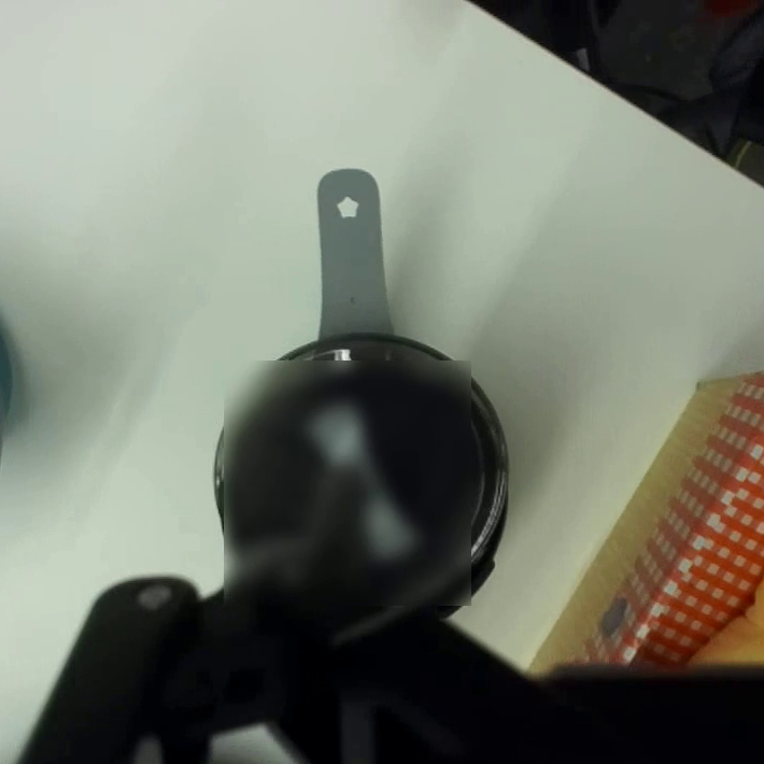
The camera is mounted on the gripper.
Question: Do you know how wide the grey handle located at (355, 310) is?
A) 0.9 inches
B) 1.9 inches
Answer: A

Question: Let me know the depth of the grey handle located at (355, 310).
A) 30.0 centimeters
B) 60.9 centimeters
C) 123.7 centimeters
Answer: A

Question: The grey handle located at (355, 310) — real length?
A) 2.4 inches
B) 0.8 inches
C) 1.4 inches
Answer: A

